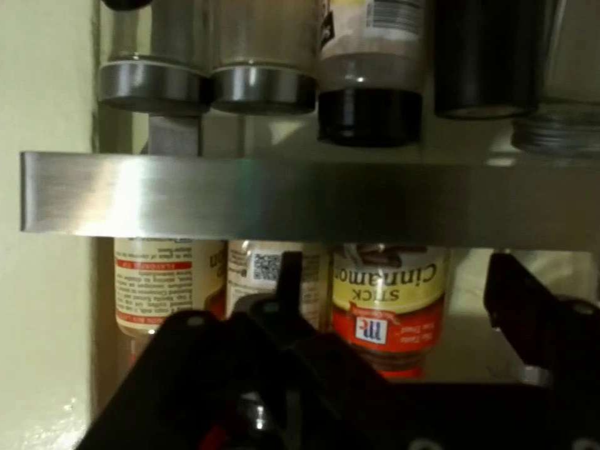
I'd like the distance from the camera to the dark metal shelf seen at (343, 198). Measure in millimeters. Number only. 133
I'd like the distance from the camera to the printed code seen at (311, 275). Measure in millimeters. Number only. 174
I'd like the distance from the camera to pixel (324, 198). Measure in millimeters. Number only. 134
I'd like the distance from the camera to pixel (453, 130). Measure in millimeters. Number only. 201
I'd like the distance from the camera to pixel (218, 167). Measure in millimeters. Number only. 134
